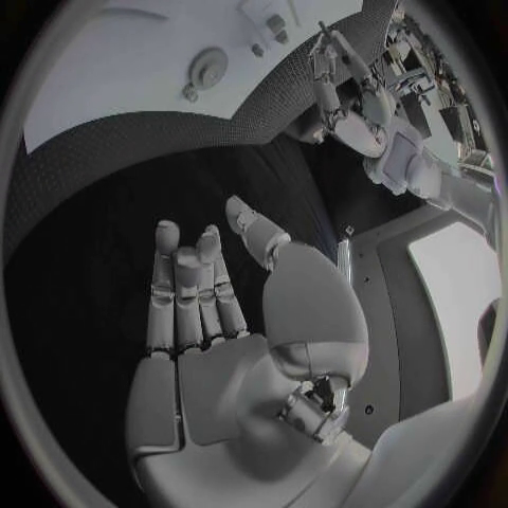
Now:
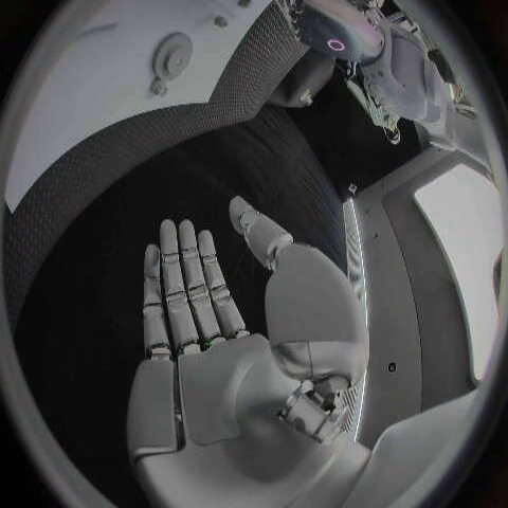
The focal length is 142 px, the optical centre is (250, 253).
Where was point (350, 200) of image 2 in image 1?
[346, 241]
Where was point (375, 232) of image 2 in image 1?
[366, 275]
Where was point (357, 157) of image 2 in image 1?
[358, 201]
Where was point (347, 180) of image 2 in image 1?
[345, 222]
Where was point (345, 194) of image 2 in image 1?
[342, 234]
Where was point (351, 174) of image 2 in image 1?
[350, 217]
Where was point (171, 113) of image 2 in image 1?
[197, 120]
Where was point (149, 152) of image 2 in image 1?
[169, 149]
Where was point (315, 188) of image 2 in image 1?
[314, 224]
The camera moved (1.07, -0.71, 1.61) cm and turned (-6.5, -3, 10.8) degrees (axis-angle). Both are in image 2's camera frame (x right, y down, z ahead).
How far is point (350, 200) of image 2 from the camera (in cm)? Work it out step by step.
Match in image 1: (346, 241)
Lens distortion: too large to triangulate
Depth: about 254.9 cm
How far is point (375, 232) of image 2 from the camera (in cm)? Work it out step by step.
Match in image 1: (366, 275)
Lens distortion: too large to triangulate
Depth: about 181.0 cm
